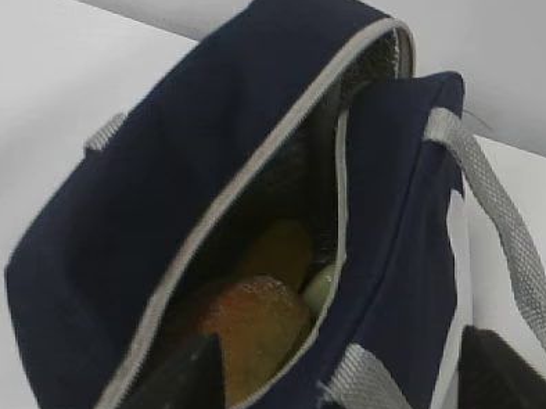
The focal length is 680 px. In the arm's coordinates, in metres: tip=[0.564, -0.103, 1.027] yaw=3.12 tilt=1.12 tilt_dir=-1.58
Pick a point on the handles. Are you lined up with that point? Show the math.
Handles: pixel (516, 262)
Where the gripper would land if it went straight down: below the picture
Error right in the picture ≈ 0.073 m
Error up in the picture ≈ 0.112 m
Picture right, in the arm's axes = (cos(yaw), sin(yaw)) = (cos(3.12), sin(3.12)) = (-1.000, 0.022)
Picture up, in the arm's axes = (-sin(yaw), cos(yaw)) = (-0.022, -1.000)
Move = error right × picture right + error up × picture up = 0.073 × (-1.000, 0.022) + 0.112 × (-0.022, -1.000) = (-0.075, -0.110) m
New position = tip + move = (0.564, -0.103) + (-0.075, -0.110) = (0.489, -0.213) m
Distance to move = √((-0.075)² + (-0.110)²) = 0.133 m
Lined up (within 0.02 m)? 0.133 ≥ 0.02, so no
